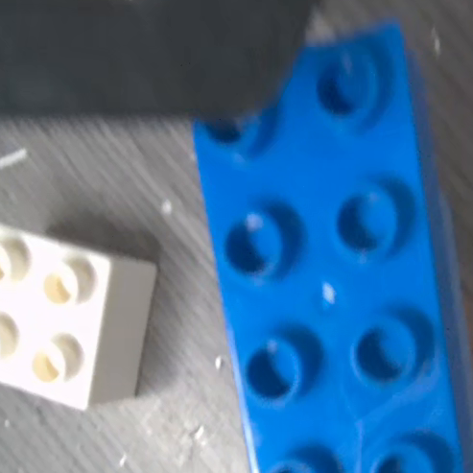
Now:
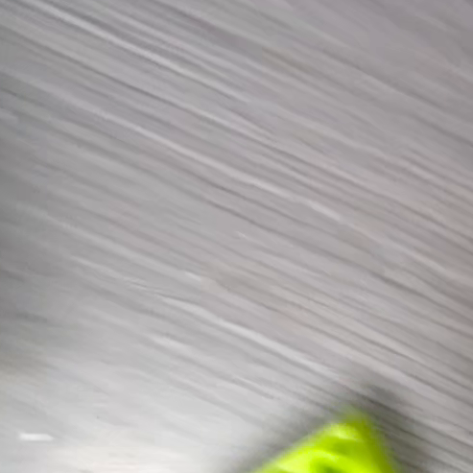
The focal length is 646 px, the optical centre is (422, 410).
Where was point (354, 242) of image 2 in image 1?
out of view
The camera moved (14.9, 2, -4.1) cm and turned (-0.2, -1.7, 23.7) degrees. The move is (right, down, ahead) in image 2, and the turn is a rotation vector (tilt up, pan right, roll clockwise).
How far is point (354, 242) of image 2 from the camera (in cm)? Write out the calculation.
Same point in image 1: out of view, so can't triangulate
Depth ≈ 16.7 cm
